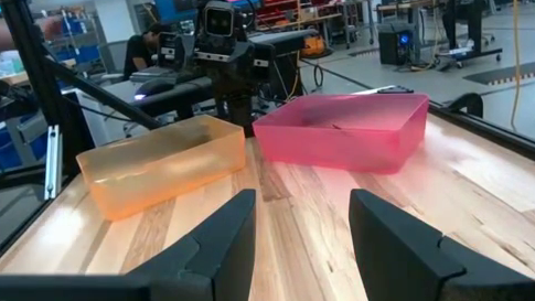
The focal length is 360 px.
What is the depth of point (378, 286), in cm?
8.3
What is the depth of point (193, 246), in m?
0.069
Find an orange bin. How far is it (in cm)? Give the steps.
Pixel: (153, 165)
Edge pixels: (89, 190), (243, 140)
Apparent span = √((243 - 89)² + (190 - 140)²) = 162 px
True span ≈ 24.8 cm
Depth = focal length · true span / apparent span = 360 · 24.8 / 162 = 55.1 cm
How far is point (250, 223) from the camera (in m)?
0.089
